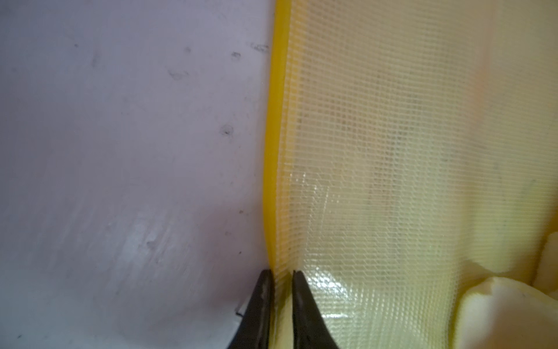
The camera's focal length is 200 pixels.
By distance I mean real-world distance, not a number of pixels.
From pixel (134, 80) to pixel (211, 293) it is 9.1cm.
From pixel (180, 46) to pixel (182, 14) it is 1.2cm.
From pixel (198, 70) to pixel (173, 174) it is 4.2cm.
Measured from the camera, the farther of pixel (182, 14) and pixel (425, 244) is pixel (425, 244).
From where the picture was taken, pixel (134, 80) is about 7.5cm away.
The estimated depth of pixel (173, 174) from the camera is 8.2cm.
